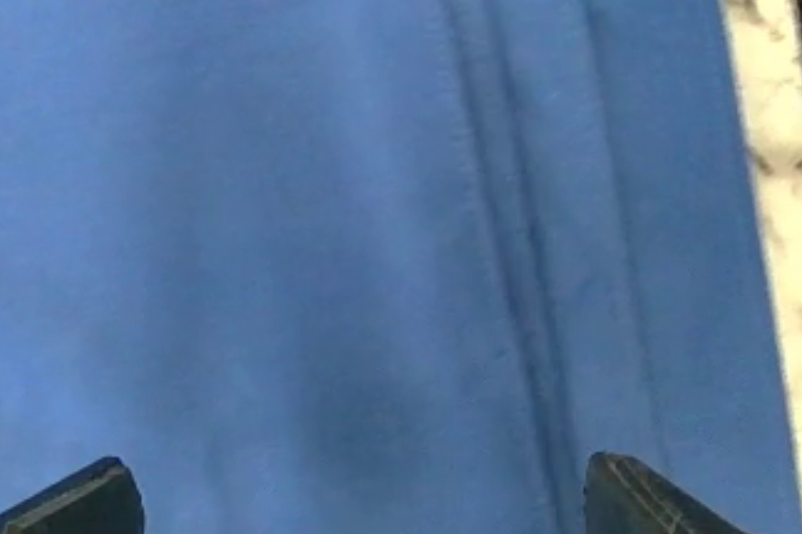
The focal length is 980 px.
### What's the range from the camera to the blue cloth at [256, 157]? Roughly is fine.
Approximately 0.18 metres.

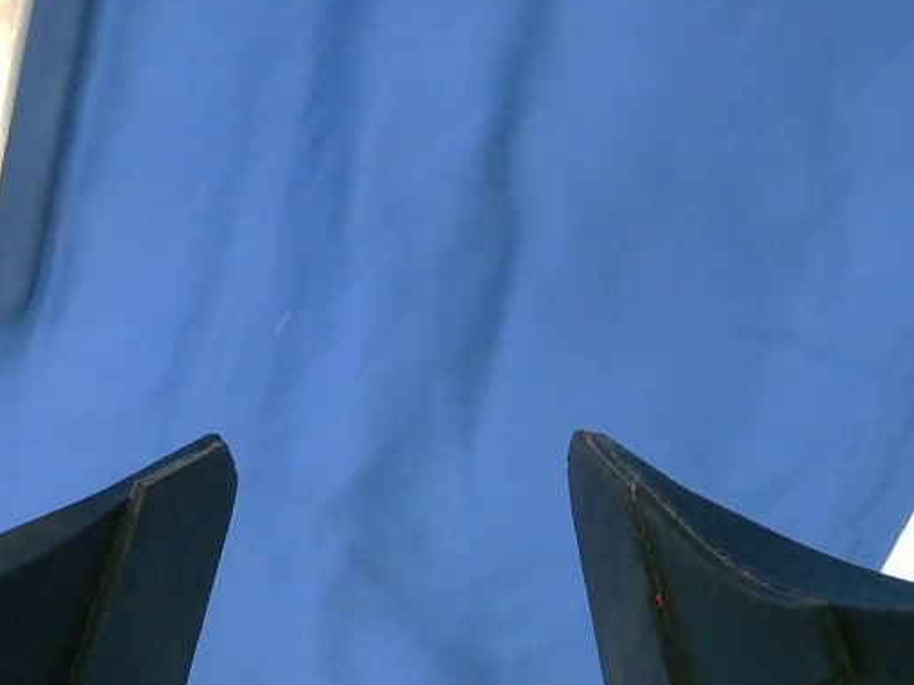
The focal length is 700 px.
### What's the range from the camera to the blue cloth at [436, 199]? Roughly is fine.
Approximately 0.29 metres.

